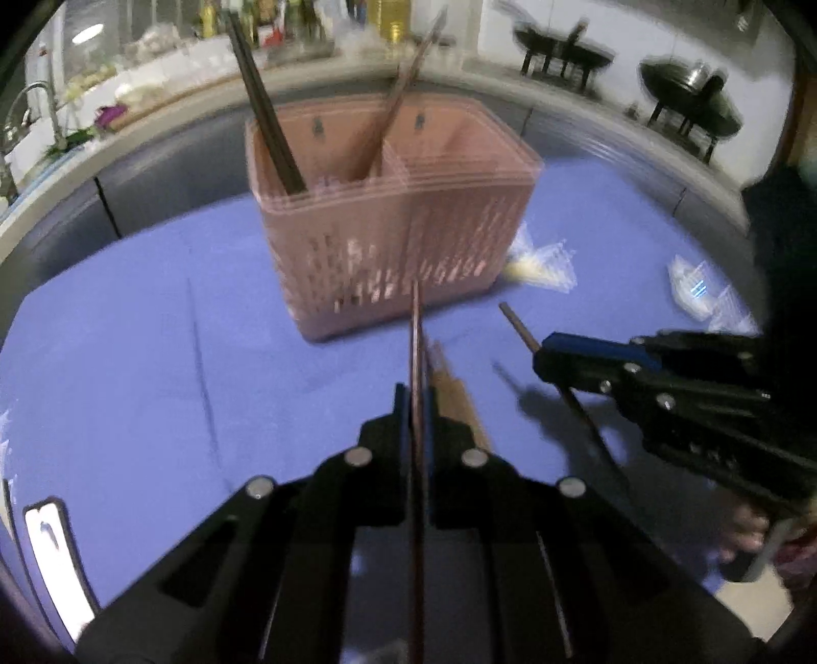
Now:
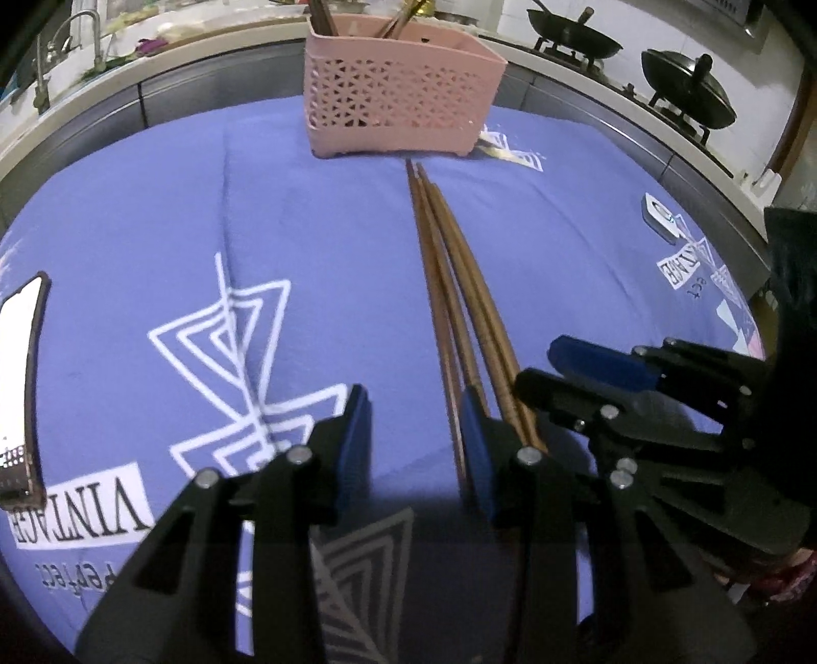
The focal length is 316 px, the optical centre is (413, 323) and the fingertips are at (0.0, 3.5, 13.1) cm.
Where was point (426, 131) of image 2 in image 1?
[437, 284]
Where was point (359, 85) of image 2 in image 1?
[344, 259]
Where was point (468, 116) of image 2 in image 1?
[490, 249]
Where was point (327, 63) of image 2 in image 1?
[295, 245]
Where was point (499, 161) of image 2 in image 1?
[525, 288]
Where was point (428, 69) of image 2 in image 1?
[432, 215]
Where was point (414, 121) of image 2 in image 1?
[421, 278]
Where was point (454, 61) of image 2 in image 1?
[470, 194]
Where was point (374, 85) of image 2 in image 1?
[363, 254]
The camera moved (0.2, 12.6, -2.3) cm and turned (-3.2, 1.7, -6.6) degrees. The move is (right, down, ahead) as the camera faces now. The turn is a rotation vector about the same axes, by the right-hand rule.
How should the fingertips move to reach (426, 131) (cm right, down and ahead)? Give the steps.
Match in image 1: (437, 284)
Lens distortion: too large to triangulate
Depth ≈ 23.1 cm
Right of the camera ≈ 1.1 cm
Down from the camera ≈ -16.2 cm
Offset = (right, down, depth) − fingertips = (1.1, -16.2, 23.1) − (0.0, 3.5, 13.1) = (1.1, -19.7, 10.0) cm
If I closed now, would that point be between the fingertips? no
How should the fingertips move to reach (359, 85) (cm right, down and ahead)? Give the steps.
Match in image 1: (344, 259)
Lens distortion: too large to triangulate
Depth ≈ 17.7 cm
Right of the camera ≈ -3.9 cm
Down from the camera ≈ -17.2 cm
Offset = (right, down, depth) − fingertips = (-3.9, -17.2, 17.7) − (0.0, 3.5, 13.1) = (-3.9, -20.7, 4.6) cm
If I closed now, would that point be between the fingertips? no
